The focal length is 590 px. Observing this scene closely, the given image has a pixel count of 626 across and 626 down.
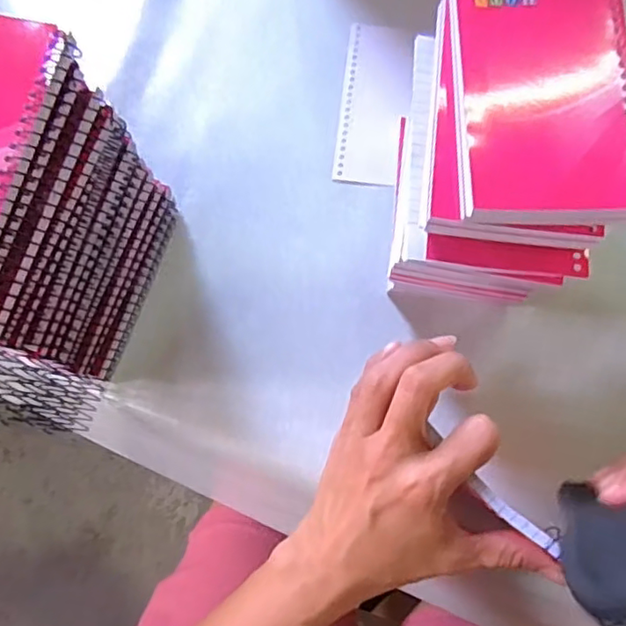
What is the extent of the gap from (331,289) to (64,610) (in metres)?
0.98

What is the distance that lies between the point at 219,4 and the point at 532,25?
9.83 inches

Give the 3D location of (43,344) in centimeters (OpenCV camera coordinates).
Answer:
(-13.5, 1.7, 29.6)

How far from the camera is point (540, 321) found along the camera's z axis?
0.38 m

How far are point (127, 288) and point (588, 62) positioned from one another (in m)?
0.28

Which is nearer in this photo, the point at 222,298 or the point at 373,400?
the point at 373,400

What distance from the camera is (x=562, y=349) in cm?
37.2

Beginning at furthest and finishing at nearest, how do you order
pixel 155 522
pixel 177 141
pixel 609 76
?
1. pixel 155 522
2. pixel 177 141
3. pixel 609 76

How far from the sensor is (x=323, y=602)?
27.6cm

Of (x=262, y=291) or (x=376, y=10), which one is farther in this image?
(x=376, y=10)

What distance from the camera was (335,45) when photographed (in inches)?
17.86

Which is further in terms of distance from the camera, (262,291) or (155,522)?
(155,522)

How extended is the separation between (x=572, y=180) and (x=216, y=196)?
0.760 feet

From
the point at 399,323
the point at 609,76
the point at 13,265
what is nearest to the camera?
the point at 13,265

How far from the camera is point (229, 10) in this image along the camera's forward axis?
17.92 inches

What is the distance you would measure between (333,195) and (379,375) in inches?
7.01

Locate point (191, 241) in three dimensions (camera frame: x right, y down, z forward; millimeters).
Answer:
(-82, -46, 402)

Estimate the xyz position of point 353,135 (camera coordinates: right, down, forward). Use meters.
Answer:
(0.028, -0.122, 0.428)

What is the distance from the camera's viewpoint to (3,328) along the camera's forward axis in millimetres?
258

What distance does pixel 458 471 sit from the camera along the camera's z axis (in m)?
0.26

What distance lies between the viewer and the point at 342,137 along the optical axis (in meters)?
0.43

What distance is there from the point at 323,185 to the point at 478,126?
6.07 inches

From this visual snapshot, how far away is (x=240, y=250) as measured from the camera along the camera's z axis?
1.310 feet
